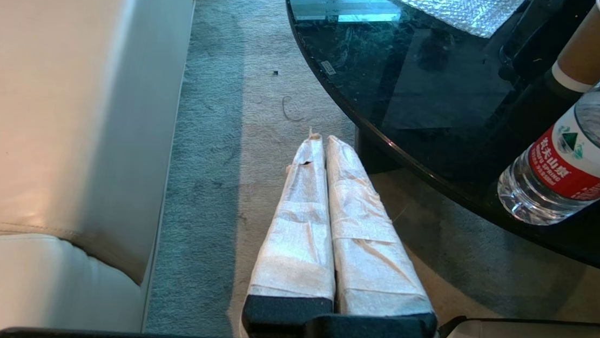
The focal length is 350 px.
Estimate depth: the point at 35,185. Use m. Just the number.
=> 0.370
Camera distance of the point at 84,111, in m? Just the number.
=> 0.421
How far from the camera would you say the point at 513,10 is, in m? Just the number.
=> 0.521
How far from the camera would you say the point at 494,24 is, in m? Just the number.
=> 0.504
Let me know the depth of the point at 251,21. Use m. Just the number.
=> 1.191
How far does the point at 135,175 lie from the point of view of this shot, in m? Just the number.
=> 0.501
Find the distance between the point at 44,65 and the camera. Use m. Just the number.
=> 0.442
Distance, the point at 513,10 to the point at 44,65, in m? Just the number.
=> 0.658
